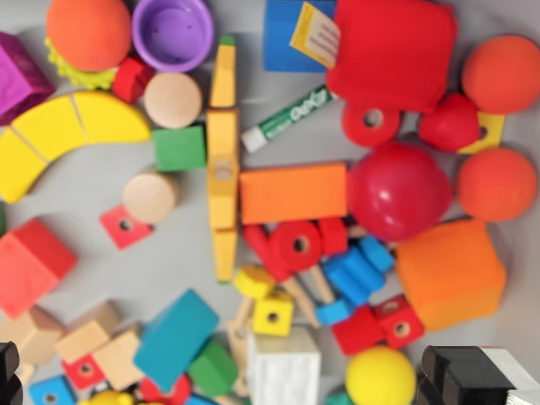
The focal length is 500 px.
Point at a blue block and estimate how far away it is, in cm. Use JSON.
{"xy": [172, 340], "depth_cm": 45.1}
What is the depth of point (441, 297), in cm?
42.9
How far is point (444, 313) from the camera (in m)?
0.444
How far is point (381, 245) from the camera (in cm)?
43.9
